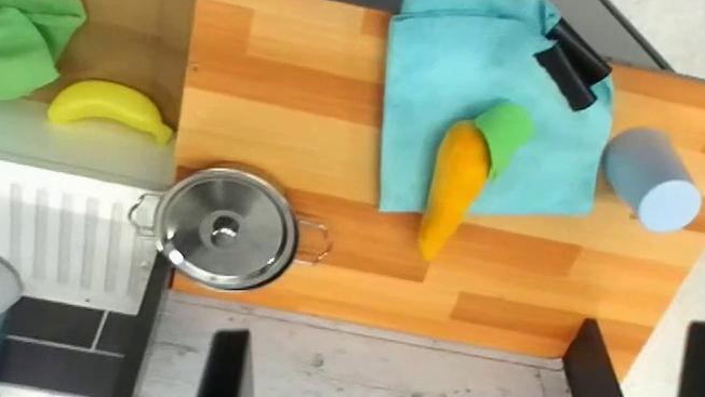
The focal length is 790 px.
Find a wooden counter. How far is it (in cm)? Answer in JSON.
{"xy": [293, 83], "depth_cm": 52.2}
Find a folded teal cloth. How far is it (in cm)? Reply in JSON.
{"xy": [429, 95], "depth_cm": 51.8}
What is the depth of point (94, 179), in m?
0.589
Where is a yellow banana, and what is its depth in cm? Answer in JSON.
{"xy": [108, 107], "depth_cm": 61.1}
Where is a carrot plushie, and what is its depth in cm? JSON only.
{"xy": [459, 181], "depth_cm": 52.1}
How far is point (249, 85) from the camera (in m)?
0.524
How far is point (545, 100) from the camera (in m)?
0.522
